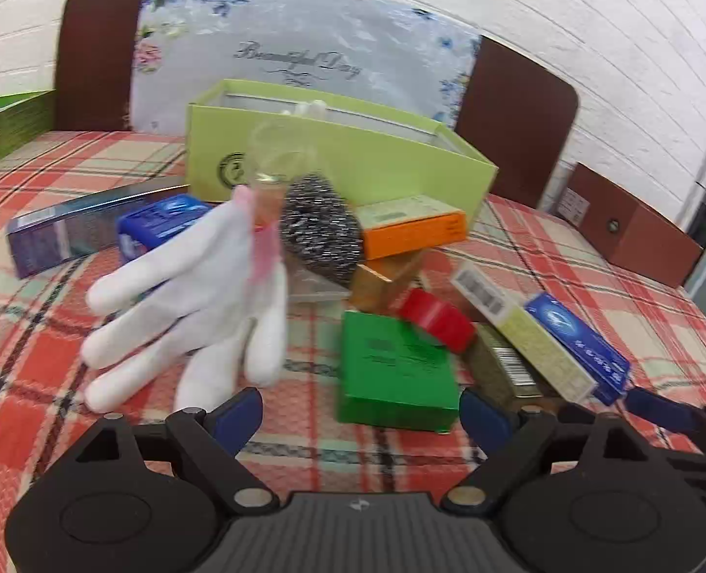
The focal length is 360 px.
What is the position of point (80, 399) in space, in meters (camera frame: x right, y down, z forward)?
(-0.126, 0.050, 0.126)

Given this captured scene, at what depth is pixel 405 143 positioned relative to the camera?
0.280m

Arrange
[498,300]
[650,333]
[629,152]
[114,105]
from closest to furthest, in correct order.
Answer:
[498,300] → [650,333] → [114,105] → [629,152]

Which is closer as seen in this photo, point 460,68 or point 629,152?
point 460,68

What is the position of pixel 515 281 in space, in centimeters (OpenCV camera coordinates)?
(15.6, -0.6, 32.5)

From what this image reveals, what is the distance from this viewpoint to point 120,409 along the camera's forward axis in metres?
0.131

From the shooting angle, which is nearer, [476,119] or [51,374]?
[51,374]

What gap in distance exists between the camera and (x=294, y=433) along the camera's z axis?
148 millimetres

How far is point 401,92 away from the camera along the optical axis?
44.7cm

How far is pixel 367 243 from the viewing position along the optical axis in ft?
0.706

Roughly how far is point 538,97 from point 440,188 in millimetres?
327

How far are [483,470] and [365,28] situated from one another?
1.642ft

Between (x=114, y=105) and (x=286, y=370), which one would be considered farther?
(x=114, y=105)

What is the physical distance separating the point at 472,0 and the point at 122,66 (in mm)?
507

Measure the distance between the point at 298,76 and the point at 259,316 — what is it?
387 mm

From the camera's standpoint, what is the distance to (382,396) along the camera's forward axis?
155 millimetres

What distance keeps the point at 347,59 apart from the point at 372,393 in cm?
43.7

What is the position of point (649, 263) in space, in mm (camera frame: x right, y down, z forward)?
(504, -47, 464)

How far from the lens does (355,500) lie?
5.8 centimetres

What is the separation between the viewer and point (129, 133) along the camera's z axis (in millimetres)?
409

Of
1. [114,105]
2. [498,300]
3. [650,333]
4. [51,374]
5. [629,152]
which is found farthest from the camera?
[629,152]

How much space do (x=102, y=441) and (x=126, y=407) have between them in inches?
2.79

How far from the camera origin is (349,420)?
159 mm
